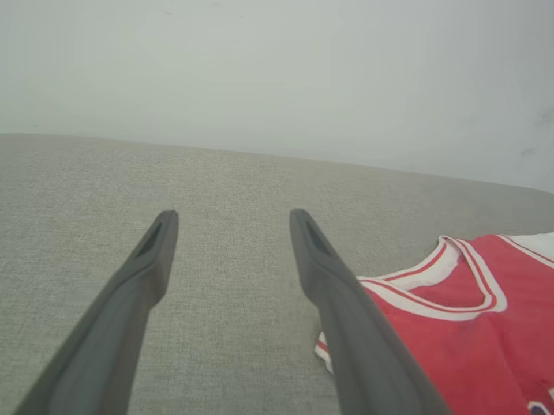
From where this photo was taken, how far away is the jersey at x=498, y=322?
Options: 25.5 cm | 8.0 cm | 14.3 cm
25.5 cm
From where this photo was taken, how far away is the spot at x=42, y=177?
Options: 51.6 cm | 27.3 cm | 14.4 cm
27.3 cm
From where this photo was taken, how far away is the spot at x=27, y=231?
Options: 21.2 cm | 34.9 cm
21.2 cm
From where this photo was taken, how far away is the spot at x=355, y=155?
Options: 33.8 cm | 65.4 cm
65.4 cm
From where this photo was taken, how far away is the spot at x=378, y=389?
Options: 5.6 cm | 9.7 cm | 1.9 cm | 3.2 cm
5.6 cm
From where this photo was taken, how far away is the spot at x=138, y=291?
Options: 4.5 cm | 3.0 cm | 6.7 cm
6.7 cm
